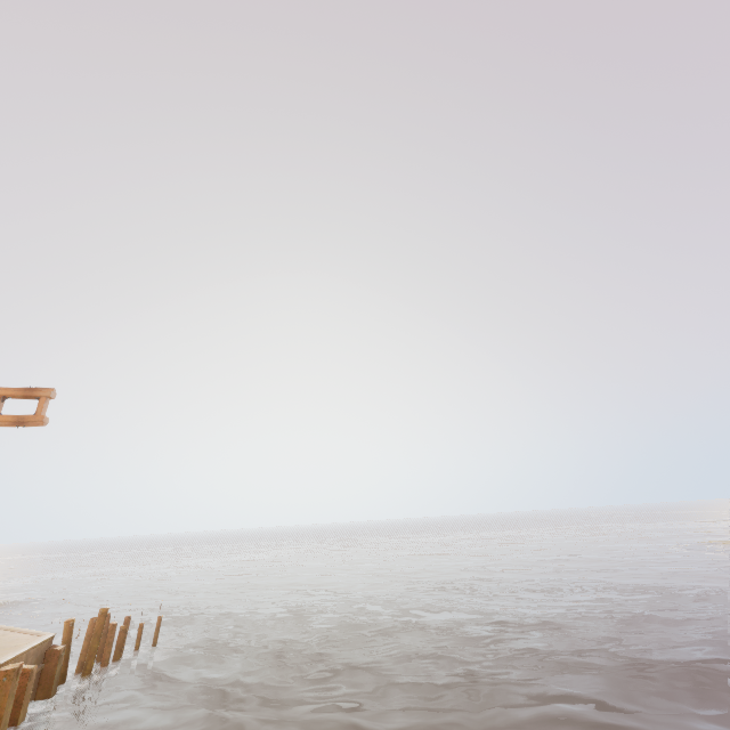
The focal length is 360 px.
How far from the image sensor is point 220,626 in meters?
21.3

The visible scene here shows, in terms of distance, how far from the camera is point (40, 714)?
10.7 m

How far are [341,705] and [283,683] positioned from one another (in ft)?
9.82

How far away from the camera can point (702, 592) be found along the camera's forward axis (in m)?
22.2

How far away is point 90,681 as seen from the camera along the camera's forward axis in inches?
569

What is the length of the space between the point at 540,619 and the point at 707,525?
87.3 meters

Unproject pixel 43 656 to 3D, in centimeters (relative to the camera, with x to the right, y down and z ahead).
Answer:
(-994, 902, 1130)

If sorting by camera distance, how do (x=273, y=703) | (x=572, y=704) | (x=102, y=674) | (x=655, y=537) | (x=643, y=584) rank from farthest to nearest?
(x=655, y=537) > (x=643, y=584) > (x=102, y=674) > (x=273, y=703) > (x=572, y=704)

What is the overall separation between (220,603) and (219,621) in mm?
5946

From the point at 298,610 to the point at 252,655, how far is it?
332 inches

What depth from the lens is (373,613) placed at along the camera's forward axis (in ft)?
72.9

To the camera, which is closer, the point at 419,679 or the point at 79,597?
the point at 419,679

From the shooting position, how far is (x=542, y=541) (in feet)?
208

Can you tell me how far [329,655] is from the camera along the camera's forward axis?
51.4ft

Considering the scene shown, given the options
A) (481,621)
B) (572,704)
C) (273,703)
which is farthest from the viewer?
(481,621)

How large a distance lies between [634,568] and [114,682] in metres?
37.8

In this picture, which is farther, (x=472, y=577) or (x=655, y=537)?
(x=655, y=537)

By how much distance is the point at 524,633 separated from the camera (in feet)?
55.2

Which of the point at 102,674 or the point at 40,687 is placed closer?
the point at 40,687

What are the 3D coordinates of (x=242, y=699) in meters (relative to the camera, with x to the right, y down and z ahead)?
(-4.07, 11.12, 12.12)

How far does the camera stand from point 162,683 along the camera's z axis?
13.8 m

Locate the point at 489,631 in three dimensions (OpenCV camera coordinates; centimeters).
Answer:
(598, 1275, 1747)

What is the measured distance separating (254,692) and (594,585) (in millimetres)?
24503
